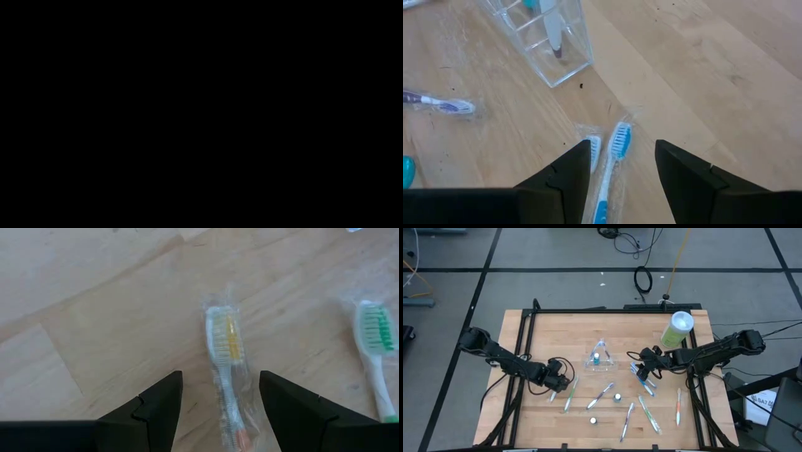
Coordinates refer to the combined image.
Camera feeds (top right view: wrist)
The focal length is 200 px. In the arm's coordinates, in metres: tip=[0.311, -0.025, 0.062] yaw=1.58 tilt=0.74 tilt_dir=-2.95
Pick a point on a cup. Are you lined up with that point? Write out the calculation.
Cup: pixel (553, 44)
Where the gripper would land, going straight down: (628, 162)
Offset right in the picture ≈ -0.067 m
Offset up in the picture ≈ 0.109 m
Picture right, in the arm's axes = (cos(yaw), sin(yaw)) = (cos(1.58), sin(1.58)) = (-0.009, 1.000)
Picture up, in the arm's axes = (-sin(yaw), cos(yaw)) = (-1.000, -0.009)
Move = offset right × picture right + offset up × picture up = -0.067 × (-0.009, 1.000) + 0.109 × (-1.000, -0.009) = (-0.108, -0.068) m
Target = tip + move = (0.311, -0.025) + (-0.108, -0.068) = (0.203, -0.093) m
Length of the move = √((-0.108)² + (-0.068)²) = 0.128 m
Lined up (within 0.02 m)? 0.128 ≥ 0.02, so no
